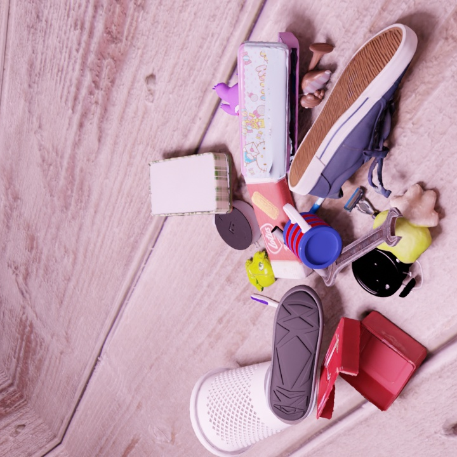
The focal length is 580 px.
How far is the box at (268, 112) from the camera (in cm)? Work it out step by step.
Edges: (264, 41), (265, 182)
True size ≈ 21.6 cm
Apparent size = √((265 − 264)² + (182 − 41)²) = 141 px
Depth = focal length × true size ÷ apparent size = 580 × 21.6 ÷ 141 = 88.9 cm
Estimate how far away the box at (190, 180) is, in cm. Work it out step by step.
Edges: (149, 185), (231, 185)
True size ≈ 15.6 cm
Apparent size = 231 − 149 = 82 px
Depth = focal length × true size ÷ apparent size = 580 × 15.6 ÷ 82 = 110.3 cm
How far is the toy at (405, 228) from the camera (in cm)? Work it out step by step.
Edges: (412, 184), (412, 263)
True size ≈ 11.8 cm
Apparent size = 263 − 184 = 79 px
Depth = focal length × true size ÷ apparent size = 580 × 11.8 ÷ 79 = 86.6 cm
